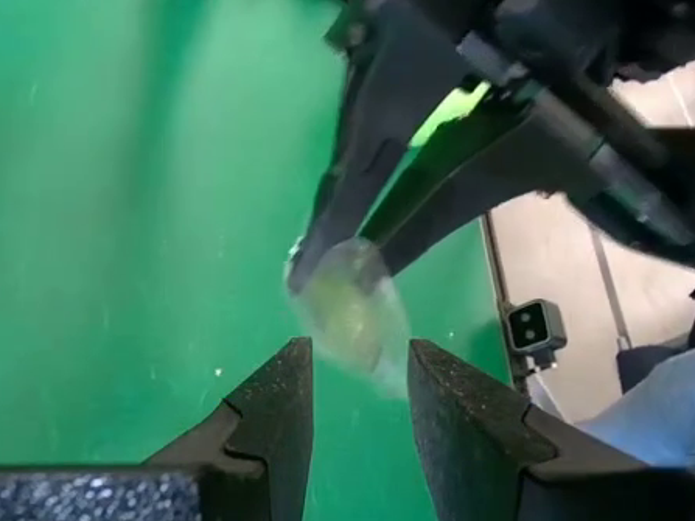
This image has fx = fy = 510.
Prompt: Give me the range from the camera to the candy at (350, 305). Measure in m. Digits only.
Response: 0.127

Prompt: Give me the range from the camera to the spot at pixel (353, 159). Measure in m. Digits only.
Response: 0.128

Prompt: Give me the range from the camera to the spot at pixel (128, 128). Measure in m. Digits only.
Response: 0.397

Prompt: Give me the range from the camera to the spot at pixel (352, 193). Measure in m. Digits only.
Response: 0.131

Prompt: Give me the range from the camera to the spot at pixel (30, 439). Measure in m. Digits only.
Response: 0.272

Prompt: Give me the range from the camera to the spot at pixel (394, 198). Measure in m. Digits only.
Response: 0.148

